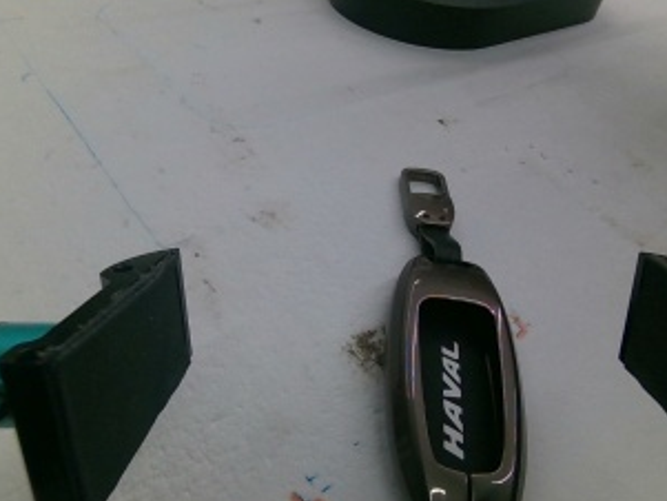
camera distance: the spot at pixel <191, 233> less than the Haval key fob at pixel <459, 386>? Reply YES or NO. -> NO
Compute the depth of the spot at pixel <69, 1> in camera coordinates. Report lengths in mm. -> 320 mm
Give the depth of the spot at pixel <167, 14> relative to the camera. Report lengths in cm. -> 32.6 cm
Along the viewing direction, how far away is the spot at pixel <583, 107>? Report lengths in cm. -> 31.3 cm
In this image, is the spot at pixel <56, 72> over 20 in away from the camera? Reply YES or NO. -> NO
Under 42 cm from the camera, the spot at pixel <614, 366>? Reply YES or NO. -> YES
